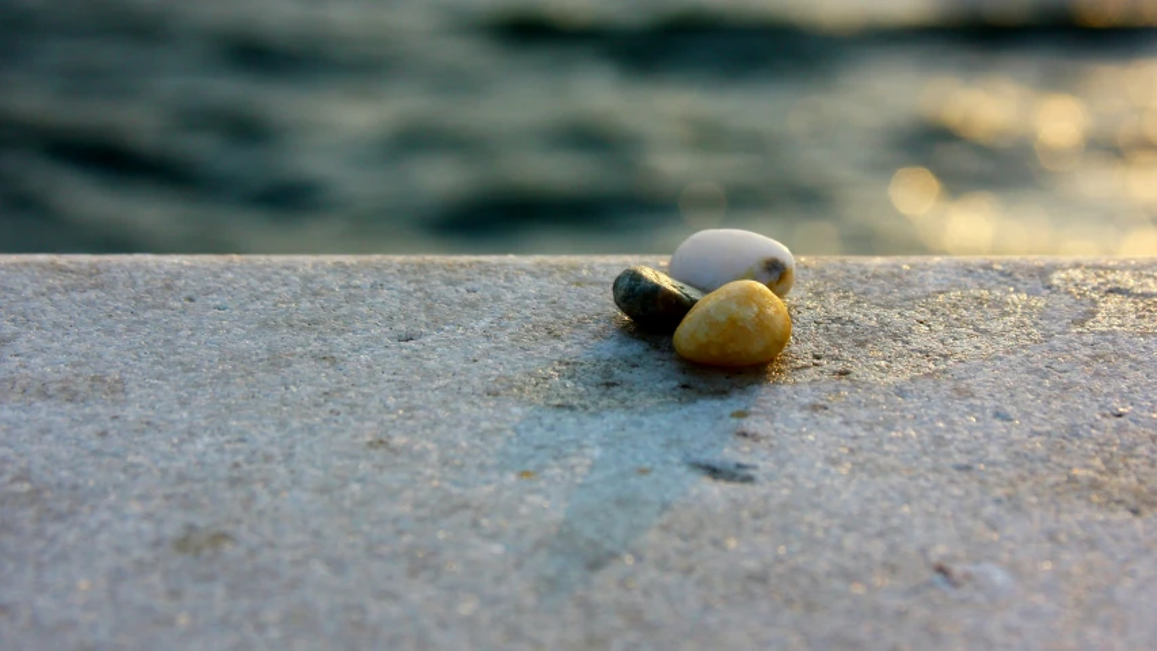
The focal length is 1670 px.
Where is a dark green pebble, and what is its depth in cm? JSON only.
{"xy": [654, 299], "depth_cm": 35.8}
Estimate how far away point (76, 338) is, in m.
0.353
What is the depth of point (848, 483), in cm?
30.3
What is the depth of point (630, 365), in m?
0.346
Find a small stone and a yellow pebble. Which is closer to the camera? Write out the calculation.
Small stone: pixel (733, 261), depth ≈ 37.3 cm
Yellow pebble: pixel (735, 327), depth ≈ 33.8 cm
Depths: 33.8 < 37.3
Closer to the camera: yellow pebble
